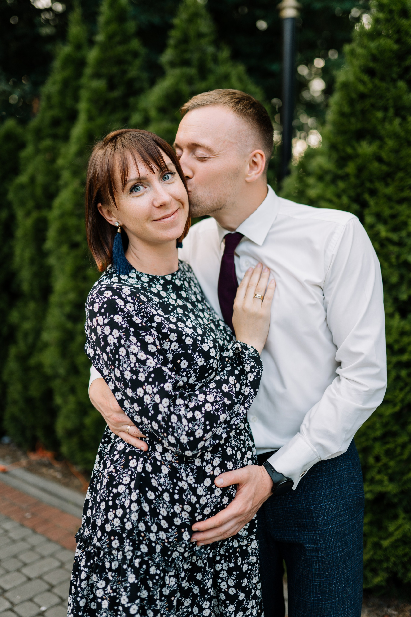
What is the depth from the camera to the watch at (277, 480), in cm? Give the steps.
Opposite edges: (267, 461), (279, 495)
Actual size across the view ≈ 6.9 cm
Size in the image = √((279 − 267)² + (495 − 461)²) = 36 px
Focal length ≈ 600 px
Depth = focal length × actual size ÷ size in the image = 600 × 6.9 ÷ 36 = 115.0 cm
